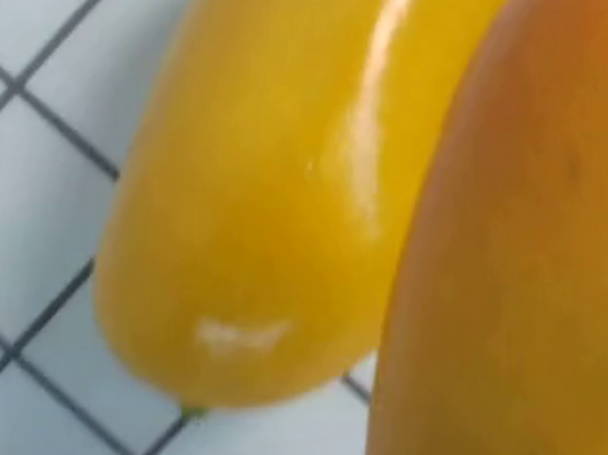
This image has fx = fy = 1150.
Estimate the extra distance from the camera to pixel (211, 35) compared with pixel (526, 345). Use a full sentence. In this image, pixel (211, 35) is behind pixel (526, 345) by roughly 109 millimeters.
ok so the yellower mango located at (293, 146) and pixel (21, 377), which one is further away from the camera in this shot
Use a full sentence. Of the two, the yellower mango located at (293, 146) and pixel (21, 377), the farther is pixel (21, 377).
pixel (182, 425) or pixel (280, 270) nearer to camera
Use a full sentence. In the depth comparison of pixel (182, 425) and pixel (280, 270), the closer one is pixel (280, 270).
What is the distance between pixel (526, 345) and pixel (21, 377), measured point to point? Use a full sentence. The straight-line distance between pixel (526, 345) and pixel (21, 377) is 185 millimeters.
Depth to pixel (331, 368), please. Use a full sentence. In camera coordinates, pixel (331, 368) has a depth of 219 millimeters.
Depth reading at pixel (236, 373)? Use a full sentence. Judging by eye, pixel (236, 373) is 214 millimeters from the camera.
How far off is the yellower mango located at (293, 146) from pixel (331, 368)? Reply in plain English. Straight-line distance, pixel (331, 368) to the yellower mango located at (293, 146): 45 millimeters.
